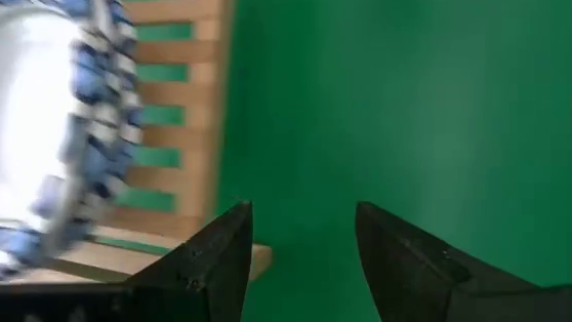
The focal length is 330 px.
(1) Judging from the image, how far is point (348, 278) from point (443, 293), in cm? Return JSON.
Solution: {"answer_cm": 31.7}
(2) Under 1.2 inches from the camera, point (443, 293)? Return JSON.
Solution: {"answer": false}
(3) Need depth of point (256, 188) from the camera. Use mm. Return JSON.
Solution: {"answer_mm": 385}
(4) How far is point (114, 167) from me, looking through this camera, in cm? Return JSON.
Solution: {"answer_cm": 15.4}
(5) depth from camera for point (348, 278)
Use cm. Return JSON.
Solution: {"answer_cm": 36.0}
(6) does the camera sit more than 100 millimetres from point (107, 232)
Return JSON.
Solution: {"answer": true}
